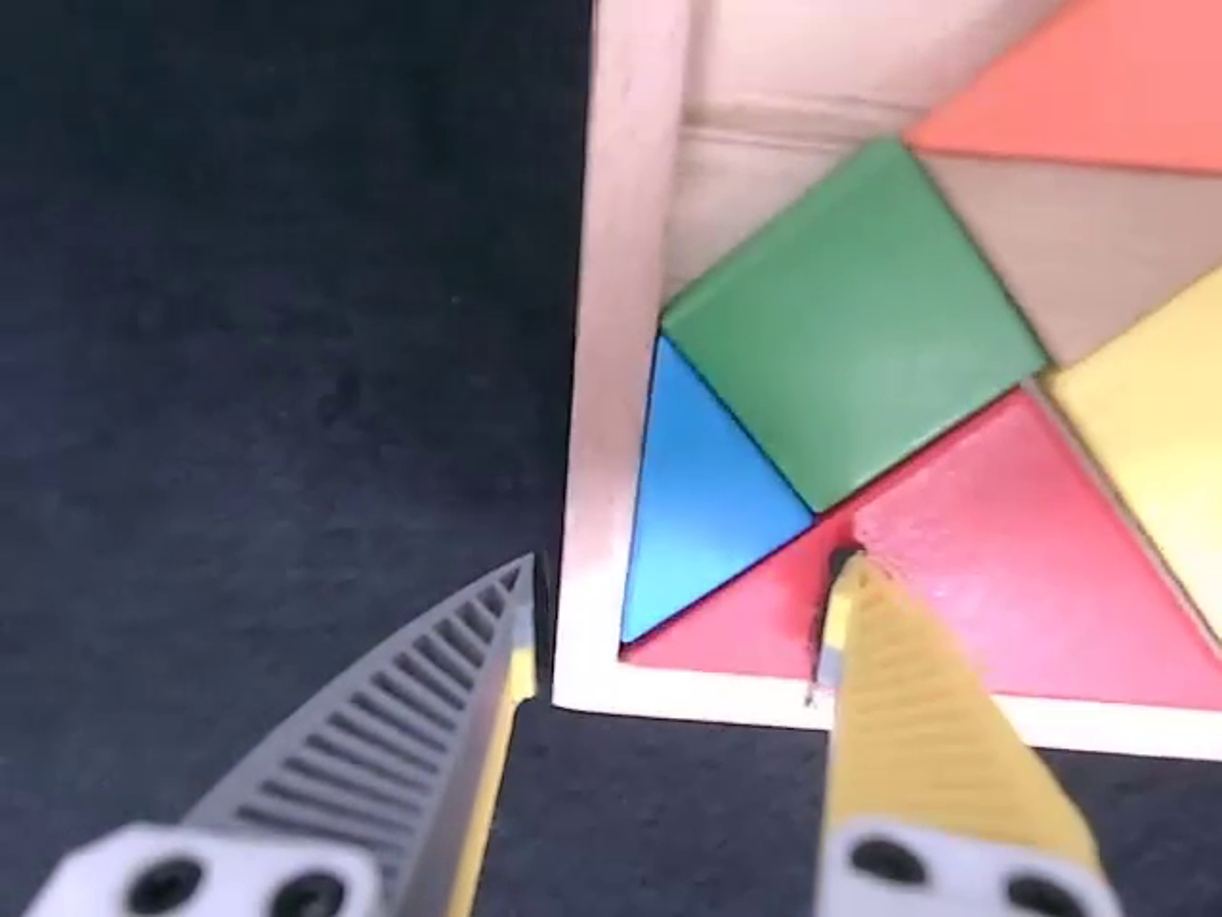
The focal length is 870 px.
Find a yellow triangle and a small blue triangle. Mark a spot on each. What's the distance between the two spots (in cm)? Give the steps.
Yellow triangle: pixel (1156, 438), depth: about 11.1 cm
Small blue triangle: pixel (707, 497), depth: about 11.8 cm
Offset in the image plane: about 5.7 cm
Depth offset = 11.8 - 11.1 = 0.7 cm
Straight-line distance = sqrt(offset in the image plane^2 + depth offset^2) = sqrt(5.7^2 + 0.7^2) = 5.7 cm
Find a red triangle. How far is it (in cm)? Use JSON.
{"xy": [995, 595], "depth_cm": 12.2}
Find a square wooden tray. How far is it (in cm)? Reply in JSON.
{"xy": [623, 383], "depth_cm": 11.1}
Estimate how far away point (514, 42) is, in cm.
10.2
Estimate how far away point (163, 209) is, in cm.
10.7
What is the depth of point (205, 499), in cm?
12.4
